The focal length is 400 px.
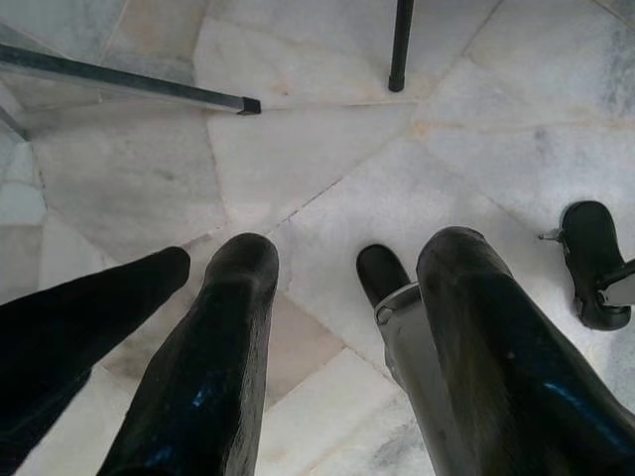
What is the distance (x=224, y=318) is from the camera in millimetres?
65

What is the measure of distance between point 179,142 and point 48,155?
0.745 ft

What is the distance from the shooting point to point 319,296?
614 millimetres

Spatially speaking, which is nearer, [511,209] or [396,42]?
[396,42]

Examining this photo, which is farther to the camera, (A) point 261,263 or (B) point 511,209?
(B) point 511,209

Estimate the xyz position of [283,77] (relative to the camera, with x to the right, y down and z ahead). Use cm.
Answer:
(-5.4, -25.1, 60.3)

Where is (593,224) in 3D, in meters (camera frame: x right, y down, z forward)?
(0.388, -0.025, 0.555)

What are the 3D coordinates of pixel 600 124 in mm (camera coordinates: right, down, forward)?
(407, -170, 566)

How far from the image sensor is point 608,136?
1.857 ft

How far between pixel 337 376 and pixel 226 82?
48.8 centimetres

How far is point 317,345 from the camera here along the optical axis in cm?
61.8

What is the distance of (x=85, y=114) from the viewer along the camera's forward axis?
2.075ft

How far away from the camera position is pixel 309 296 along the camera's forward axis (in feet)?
2.021

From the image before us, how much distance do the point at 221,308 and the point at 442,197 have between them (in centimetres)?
56.7

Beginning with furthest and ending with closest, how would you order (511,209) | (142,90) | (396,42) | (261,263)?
(511,209)
(396,42)
(142,90)
(261,263)

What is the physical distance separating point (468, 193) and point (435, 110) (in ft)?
0.438

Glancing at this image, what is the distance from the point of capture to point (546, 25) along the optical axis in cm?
56.6

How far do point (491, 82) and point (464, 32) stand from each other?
84 millimetres

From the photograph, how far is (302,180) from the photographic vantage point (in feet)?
1.998

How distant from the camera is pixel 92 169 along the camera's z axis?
639 millimetres

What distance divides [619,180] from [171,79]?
0.689 meters

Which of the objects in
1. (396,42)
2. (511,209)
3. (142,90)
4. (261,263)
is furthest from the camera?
(511,209)

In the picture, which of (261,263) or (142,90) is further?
(142,90)
